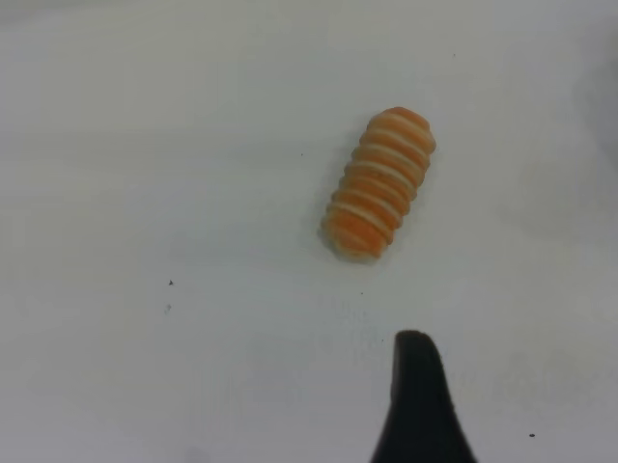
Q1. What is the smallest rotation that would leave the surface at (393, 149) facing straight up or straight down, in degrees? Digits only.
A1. 8

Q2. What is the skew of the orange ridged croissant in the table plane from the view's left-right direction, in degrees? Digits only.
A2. 66

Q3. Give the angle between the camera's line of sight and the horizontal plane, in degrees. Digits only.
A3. 64

